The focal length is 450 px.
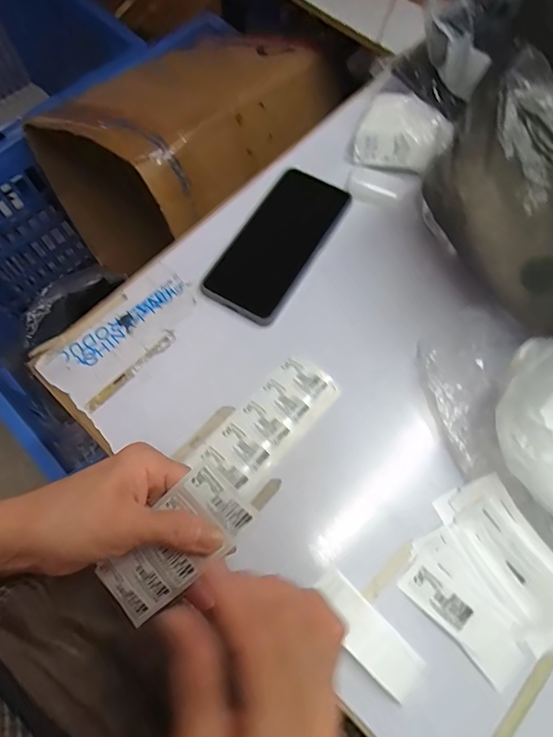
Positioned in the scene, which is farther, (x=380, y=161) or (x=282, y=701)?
(x=380, y=161)

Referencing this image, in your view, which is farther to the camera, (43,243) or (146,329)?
(43,243)

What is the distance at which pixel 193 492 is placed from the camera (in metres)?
0.269

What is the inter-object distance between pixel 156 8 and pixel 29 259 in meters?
0.670

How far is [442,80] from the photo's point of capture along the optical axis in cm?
45.2

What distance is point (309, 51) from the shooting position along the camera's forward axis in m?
0.741

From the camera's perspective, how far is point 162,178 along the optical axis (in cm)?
64.3

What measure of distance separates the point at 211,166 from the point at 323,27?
0.992 ft

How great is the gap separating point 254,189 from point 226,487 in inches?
12.22

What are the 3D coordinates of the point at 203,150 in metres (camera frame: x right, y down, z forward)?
(-0.107, -0.321, 0.663)

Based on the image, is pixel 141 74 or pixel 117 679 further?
pixel 141 74

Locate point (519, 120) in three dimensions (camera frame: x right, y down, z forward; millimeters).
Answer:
(154, -157, 284)

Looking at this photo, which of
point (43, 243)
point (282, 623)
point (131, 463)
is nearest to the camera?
point (282, 623)

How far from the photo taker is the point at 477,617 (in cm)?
31.6

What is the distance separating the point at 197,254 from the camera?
0.430 m

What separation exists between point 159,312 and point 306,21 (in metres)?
0.668

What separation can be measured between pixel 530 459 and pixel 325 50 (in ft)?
2.408

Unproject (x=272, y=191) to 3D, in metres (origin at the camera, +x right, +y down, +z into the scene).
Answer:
(-0.004, -0.178, 0.450)

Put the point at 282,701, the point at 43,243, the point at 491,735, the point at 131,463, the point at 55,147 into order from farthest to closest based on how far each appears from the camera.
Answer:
1. the point at 43,243
2. the point at 55,147
3. the point at 491,735
4. the point at 131,463
5. the point at 282,701

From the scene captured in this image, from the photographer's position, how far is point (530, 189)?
0.283m

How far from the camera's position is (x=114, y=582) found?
0.300m

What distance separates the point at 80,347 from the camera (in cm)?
40.2

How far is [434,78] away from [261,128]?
321 millimetres
